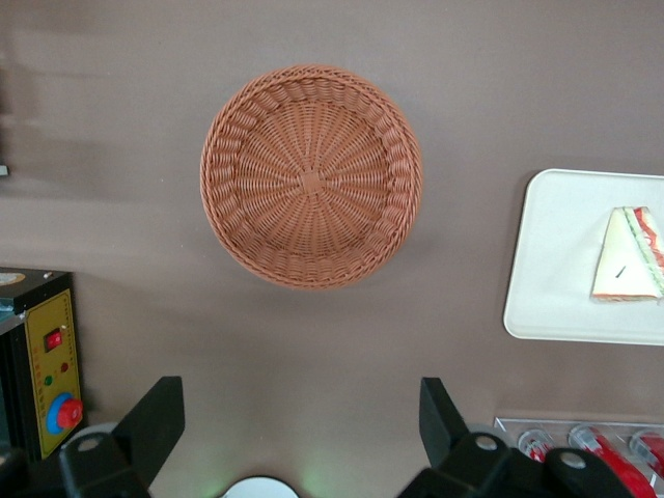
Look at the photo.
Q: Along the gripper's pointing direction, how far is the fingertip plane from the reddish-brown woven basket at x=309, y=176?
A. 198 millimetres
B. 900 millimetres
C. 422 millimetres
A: C
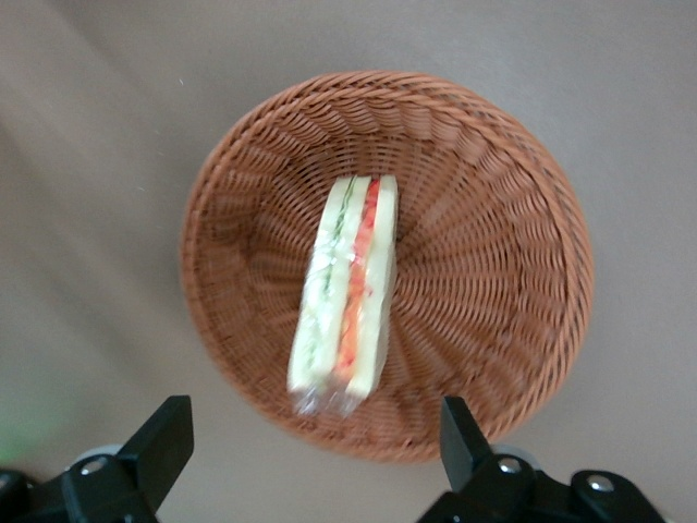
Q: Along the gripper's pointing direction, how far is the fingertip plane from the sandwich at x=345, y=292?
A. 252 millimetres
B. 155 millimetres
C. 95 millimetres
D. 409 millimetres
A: C
